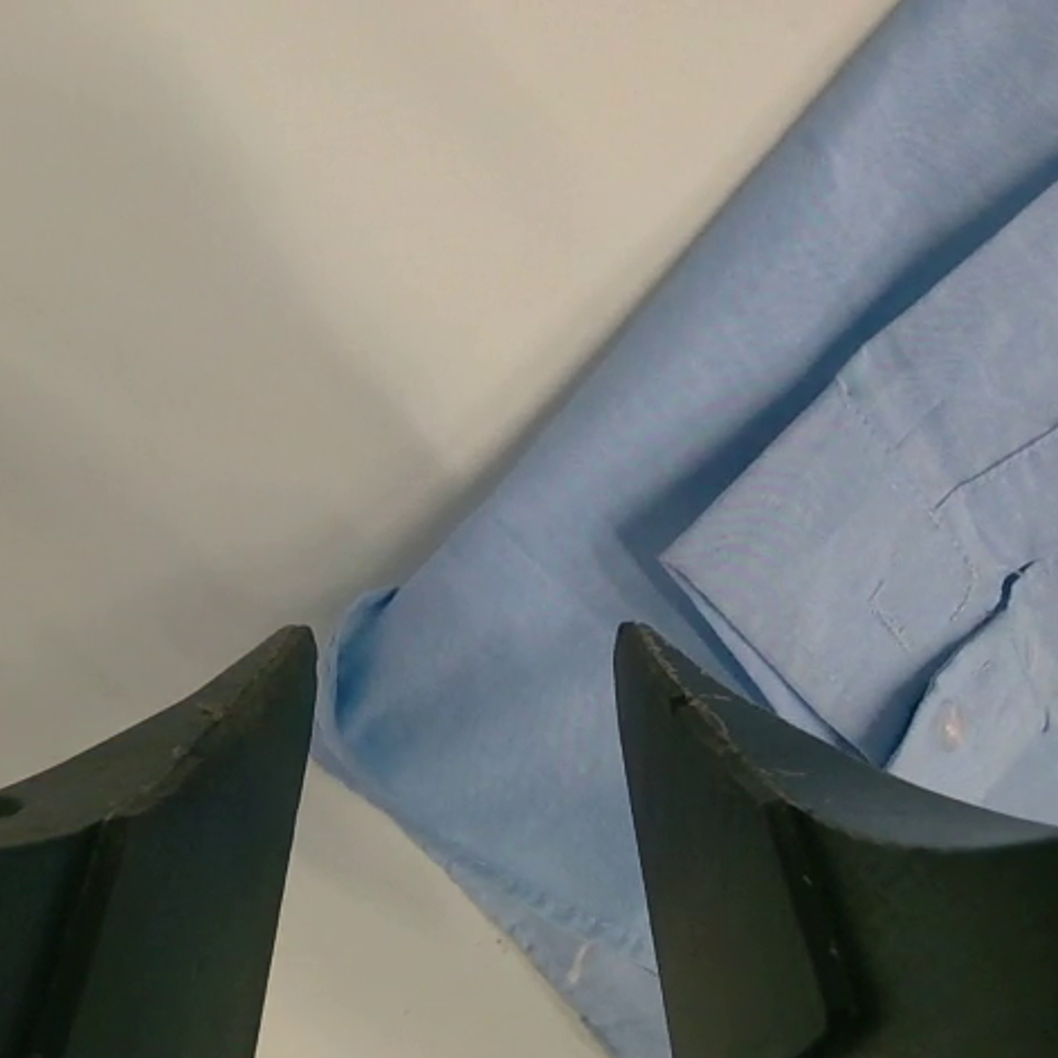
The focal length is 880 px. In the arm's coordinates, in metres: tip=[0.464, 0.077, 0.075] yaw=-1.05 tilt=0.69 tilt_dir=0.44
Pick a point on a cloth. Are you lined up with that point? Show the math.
Cloth: pixel (468, 695)
Going straight down, the gripper lands at: (450, 557)
Error right in the image ≈ 0.004 m
Error up in the image ≈ -0.036 m
Image right, in the arm's axes = (cos(yaw), sin(yaw)) = (cos(-1.05), sin(-1.05)) = (0.498, -0.867)
Image up, in the arm's axes = (-sin(yaw), cos(yaw)) = (0.867, 0.498)
Move = error right × image right + error up × image up = 0.004 × (0.498, -0.867) + (-0.036) × (0.867, 0.498) = (-0.029, -0.021) m
Goal = tip + move = (0.464, 0.077) + (-0.029, -0.021) = (0.435, 0.056) m
Length of the move = √((-0.029)² + (-0.021)²) = 0.036 m
Lined up (within 0.02 m)? 0.036 ≥ 0.02, so no
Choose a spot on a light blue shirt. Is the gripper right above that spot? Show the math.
Light blue shirt: pixel (886, 398)
Going straight down, the gripper lands at: (450, 557)
Error right in the image ≈ 0.102 m
Error up in the image ≈ 0.036 m
Image right, in the arm's axes = (cos(yaw), sin(yaw)) = (cos(-1.05), sin(-1.05)) = (0.498, -0.867)
Image up, in the arm's axes = (-sin(yaw), cos(yaw)) = (0.867, 0.498)
Move = error right × image right + error up × image up = 0.102 × (0.498, -0.867) + 0.036 × (0.867, 0.498) = (0.082, -0.071) m
Goal = tip + move = (0.464, 0.077) + (0.082, -0.071) = (0.546, 0.006) m
Length of the move = √(0.082² + (-0.071)²) = 0.108 m
Lined up (within 0.02 m)? 0.108 ≥ 0.02, so no
